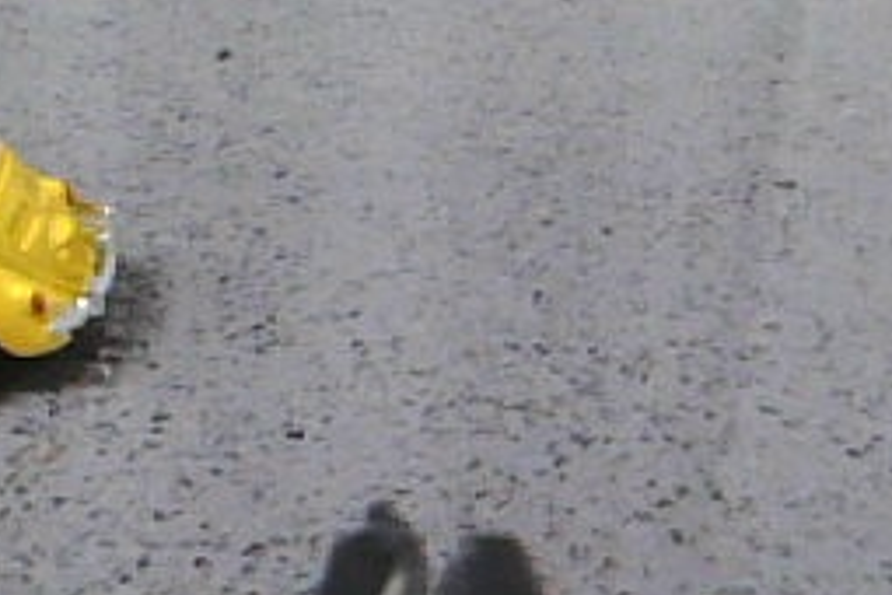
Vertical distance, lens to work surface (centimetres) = 15
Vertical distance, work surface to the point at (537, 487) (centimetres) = 0
